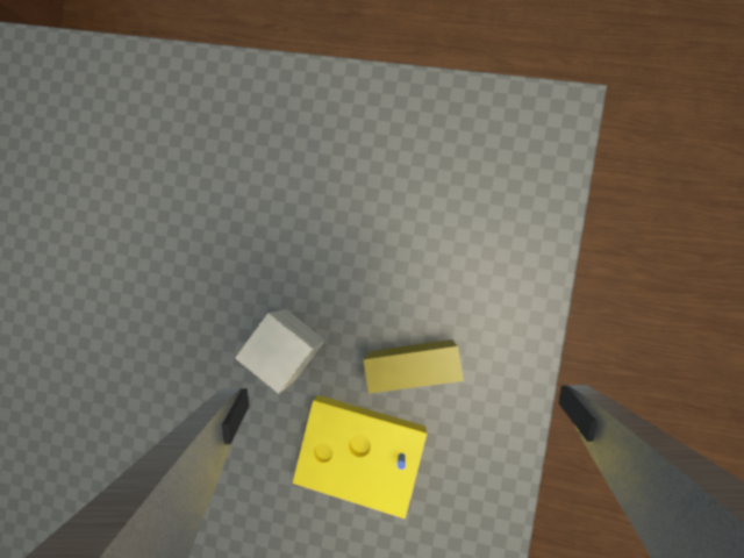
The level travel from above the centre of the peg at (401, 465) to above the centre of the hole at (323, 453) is 0.073 m.
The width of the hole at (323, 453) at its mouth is 0.018 m.
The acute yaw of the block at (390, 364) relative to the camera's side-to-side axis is 9°.
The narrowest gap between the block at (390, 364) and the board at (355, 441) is 0.028 m.
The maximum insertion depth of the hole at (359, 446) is 0.011 m.
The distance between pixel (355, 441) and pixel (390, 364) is 0.094 m.
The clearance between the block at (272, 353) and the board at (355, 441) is 0.026 m.
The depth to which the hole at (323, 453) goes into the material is 0.008 m.
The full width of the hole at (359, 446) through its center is 0.021 m.
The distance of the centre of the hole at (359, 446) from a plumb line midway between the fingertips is 0.121 m.
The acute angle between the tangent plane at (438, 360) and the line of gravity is 90°.
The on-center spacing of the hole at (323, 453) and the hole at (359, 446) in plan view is 0.035 m.
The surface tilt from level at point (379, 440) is 0°.
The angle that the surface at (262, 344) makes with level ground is 0°.
